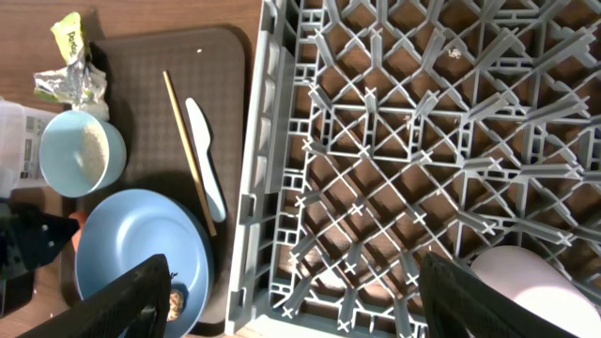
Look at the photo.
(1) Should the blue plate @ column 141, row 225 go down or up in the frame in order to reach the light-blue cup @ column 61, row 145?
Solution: up
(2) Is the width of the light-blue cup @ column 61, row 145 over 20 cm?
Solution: No.
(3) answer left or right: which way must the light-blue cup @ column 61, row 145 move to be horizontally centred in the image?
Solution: right
